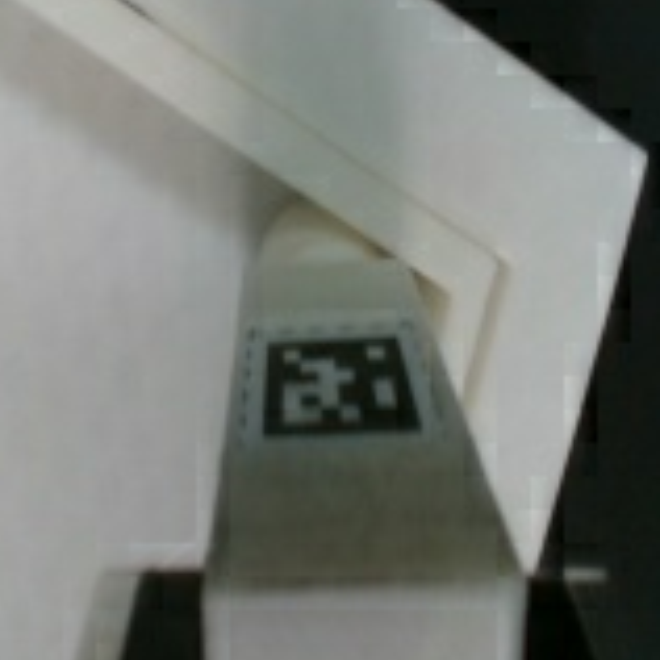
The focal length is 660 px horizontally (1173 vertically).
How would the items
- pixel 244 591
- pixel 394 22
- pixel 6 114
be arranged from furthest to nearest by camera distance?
pixel 6 114
pixel 394 22
pixel 244 591

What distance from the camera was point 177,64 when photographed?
11.8 cm

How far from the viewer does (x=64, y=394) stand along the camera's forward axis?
15.4cm

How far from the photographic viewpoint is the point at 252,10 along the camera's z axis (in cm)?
11.8

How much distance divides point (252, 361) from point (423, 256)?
0.05 m

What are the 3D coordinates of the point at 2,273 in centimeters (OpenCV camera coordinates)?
(-7.5, -0.7, 14.8)

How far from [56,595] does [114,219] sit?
0.06 m

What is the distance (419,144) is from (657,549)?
97 millimetres

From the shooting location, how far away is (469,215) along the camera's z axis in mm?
128

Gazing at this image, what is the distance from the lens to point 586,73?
15.2 cm

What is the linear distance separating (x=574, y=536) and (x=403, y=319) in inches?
3.78

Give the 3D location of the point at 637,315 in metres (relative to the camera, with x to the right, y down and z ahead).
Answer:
(0.074, -0.002, 0.163)

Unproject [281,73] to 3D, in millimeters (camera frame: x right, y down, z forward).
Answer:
(-9, -27, 120)

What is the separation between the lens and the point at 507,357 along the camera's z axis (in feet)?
0.44

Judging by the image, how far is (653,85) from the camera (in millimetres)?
154

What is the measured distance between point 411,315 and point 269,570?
0.133ft

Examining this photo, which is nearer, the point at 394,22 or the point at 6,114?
the point at 394,22

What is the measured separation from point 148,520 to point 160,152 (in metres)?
0.05

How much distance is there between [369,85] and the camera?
0.12 m

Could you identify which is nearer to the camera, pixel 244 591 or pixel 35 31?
pixel 244 591

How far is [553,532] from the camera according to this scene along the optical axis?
171 mm

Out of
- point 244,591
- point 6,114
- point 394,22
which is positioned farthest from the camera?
point 6,114
